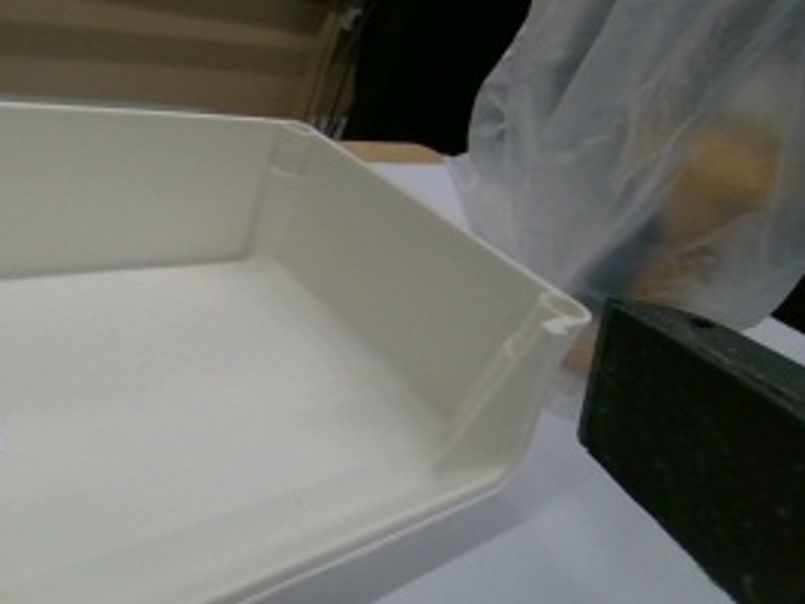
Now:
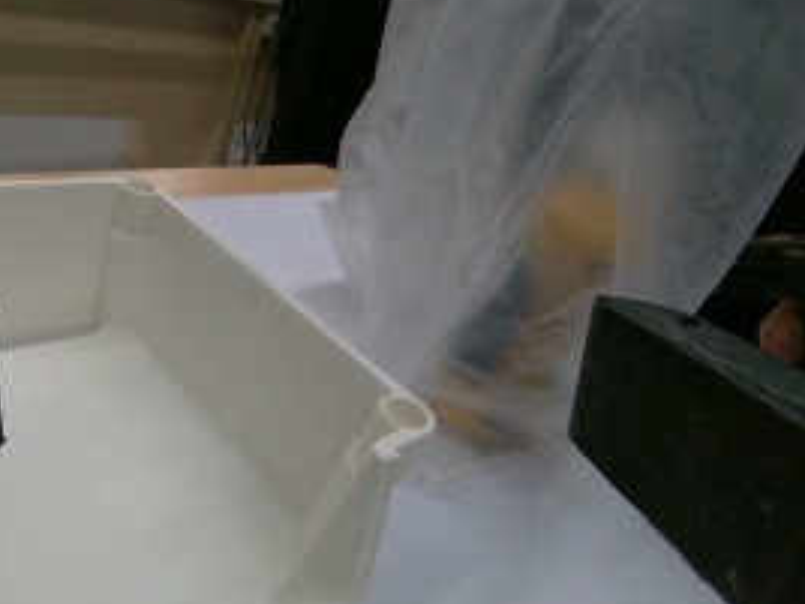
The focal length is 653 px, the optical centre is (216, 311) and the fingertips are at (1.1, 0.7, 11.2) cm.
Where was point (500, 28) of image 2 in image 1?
out of view
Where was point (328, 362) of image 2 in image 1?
[486, 270]
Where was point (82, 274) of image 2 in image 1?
[236, 206]
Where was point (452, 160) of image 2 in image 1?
[627, 92]
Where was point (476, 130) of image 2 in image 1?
[657, 62]
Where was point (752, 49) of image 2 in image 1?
out of view
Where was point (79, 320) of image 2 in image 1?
[229, 247]
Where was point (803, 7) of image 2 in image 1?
out of view
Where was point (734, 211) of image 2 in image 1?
out of view
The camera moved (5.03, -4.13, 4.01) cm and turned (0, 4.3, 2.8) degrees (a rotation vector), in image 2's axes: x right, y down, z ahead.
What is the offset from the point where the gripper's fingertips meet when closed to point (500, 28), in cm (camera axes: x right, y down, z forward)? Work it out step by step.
In image 1: out of view, so can't triangulate
Estimated depth ≈ 19.9 cm
Right of the camera = (x - centre x) · depth / focal length = (500 - 216) · 19.9 / 653 = 8.7 cm
Down from the camera = (y - centre y) · depth / focal length = (28 - 311) · 19.9 / 653 = -8.6 cm
From the fingertips = (right, down, depth) - fingertips = (8.7, -8.6, 19.9) - (1.1, 0.7, 11.2) = (7.6, -9.3, 8.7) cm
Would closing now pinch that exact spot? no
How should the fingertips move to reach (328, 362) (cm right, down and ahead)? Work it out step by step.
In image 1: (486, 270)
Lens distortion: small
Without the rotation = (486, 270) rotated by (0, -4.3, -2.8) degrees = (428, 260)
Parallax in y = 260 - 362 = -102 px
Pixels from centre = 260 - 311 = -51 px
Depth = (focal length · move down - pixels from centre · move ahead) / parallax = (653 · (-4.13) - (-51) · 4.01) / (-102) = (-2696.89 - (-204.51)) / (-102) = -2492.38 / (-102) = 24.4 cm
Right of the camera = (x - centre x) · depth / focal length = (328 - 216) · 24.4 / 653 = 4.2 cm
Down from the camera = (y - centre y) · depth / focal length = (362 - 311) · 24.4 / 653 = 1.9 cm
From the fingertips = (right, down, depth) - fingertips = (4.2, 1.9, 24.4) - (1.1, 0.7, 11.2) = (3.1, 1.2, 13.2) cm
Would closing now pinch that exact spot? no
